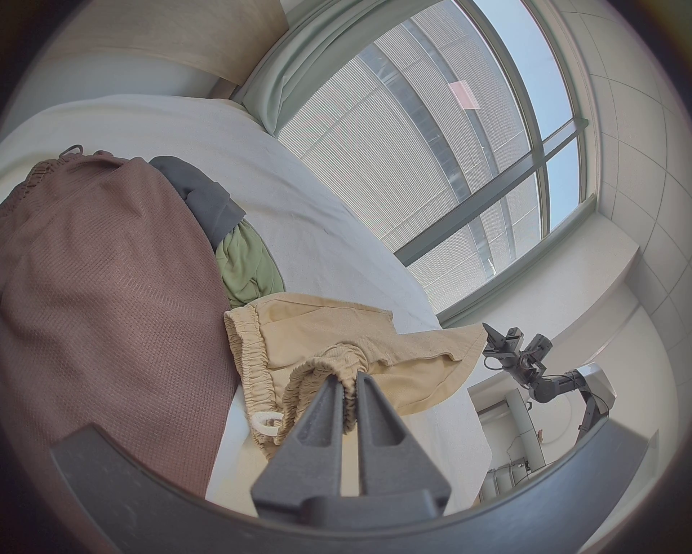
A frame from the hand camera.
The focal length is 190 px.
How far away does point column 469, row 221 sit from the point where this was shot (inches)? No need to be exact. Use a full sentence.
From where the picture was taken, point column 469, row 221 is about 52 in away.
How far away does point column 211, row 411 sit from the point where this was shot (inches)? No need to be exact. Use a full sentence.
From where the picture was taken, point column 211, row 411 is about 4 in away.
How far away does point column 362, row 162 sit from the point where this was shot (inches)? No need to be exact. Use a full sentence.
From where the picture was taken, point column 362, row 162 is about 41 in away.
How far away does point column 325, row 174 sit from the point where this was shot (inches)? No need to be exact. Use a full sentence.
From where the picture was taken, point column 325, row 174 is about 42 in away.
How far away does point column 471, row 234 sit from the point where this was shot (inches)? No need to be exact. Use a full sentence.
From where the picture was taken, point column 471, row 234 is about 56 in away.
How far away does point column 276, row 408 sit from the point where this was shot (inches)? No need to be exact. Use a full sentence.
From where the picture was taken, point column 276, row 408 is about 6 in away.
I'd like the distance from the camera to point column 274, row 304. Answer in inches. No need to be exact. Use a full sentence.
Point column 274, row 304 is at a depth of 9 in.
